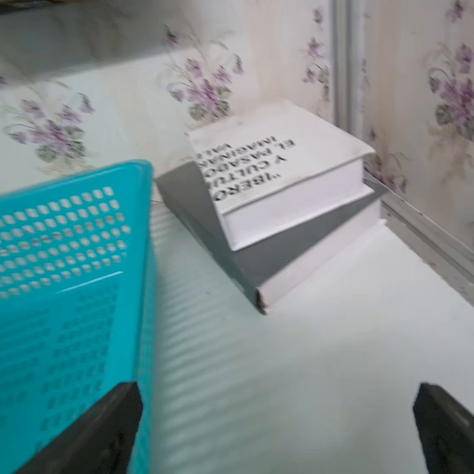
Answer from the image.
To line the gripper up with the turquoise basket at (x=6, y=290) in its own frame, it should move 28 centimeters to the left and 9 centimeters down.
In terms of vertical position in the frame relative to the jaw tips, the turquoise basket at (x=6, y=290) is further up.
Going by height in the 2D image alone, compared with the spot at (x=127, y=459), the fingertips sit higher.
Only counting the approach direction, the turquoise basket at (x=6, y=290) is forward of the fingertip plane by 18 centimeters.
